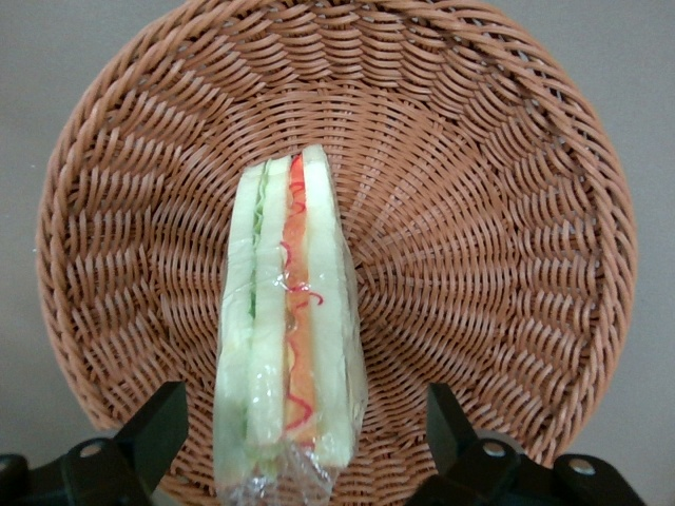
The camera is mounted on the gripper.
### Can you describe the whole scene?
A round, reddish-brown wicker basket sits on a plain grey surface, seen from above. Inside it is a sandwich in clear plastic wrap, with green and orange fillings and squiggles of red sauce. Two black gripper fingers reach in from the bottom corners.

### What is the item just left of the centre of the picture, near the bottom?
It is a sandwich wrapped in clear plastic.

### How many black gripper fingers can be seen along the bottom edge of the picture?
Two black gripper fingers can be seen.

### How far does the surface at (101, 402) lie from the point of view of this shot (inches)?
8.7 in

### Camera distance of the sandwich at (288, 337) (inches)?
6.0 in

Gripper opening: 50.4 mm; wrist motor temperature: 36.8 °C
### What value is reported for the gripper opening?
The gripper opening is reported as 50.4 mm.

